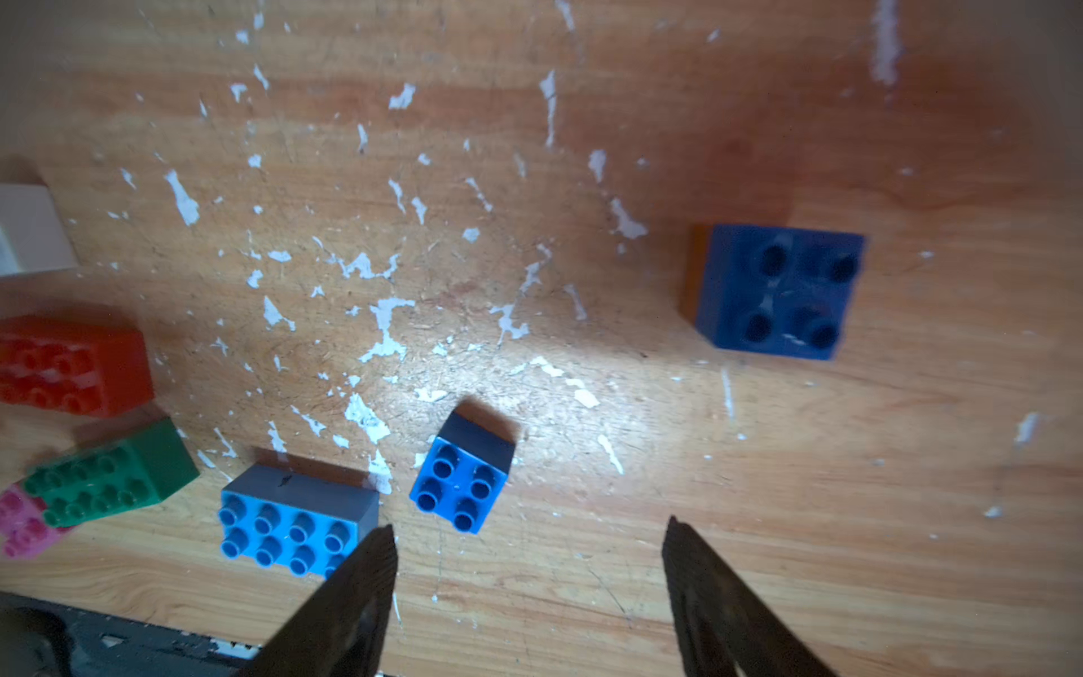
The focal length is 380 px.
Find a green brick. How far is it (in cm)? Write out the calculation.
Position in the image: (111, 475)
Edge pixels: (97, 447), (122, 512)
Apparent span = √((122 - 97)² + (512 - 447)²) = 70 px
Actual span ≈ 3.2 cm
Depth = focal length · actual span / apparent span = 380 · 3.2 / 70 = 17.4 cm
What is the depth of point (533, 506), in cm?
17.2
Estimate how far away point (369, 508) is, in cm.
17.3
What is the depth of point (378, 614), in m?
0.086
